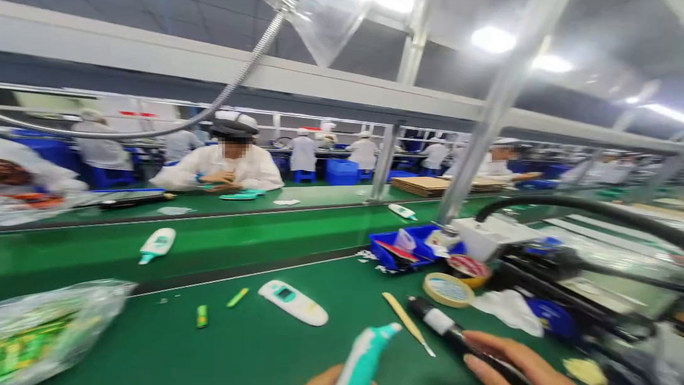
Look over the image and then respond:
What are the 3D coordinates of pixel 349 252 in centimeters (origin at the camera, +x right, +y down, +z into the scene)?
(1.7, 20.7, 49.5)

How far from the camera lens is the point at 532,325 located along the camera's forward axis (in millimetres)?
331

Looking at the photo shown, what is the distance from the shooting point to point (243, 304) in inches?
12.03

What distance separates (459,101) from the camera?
0.446 metres

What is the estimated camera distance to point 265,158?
1012 mm

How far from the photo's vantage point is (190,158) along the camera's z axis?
868mm

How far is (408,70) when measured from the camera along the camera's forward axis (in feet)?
2.183

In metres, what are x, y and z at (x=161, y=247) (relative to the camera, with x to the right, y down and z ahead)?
(-0.419, 0.171, 0.420)

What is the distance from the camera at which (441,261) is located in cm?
49.3

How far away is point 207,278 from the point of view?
14.24 inches

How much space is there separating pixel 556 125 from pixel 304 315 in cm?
85.4

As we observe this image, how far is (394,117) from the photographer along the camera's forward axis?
68.4 cm

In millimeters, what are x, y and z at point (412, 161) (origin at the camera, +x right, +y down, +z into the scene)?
(1808, -1035, 5138)
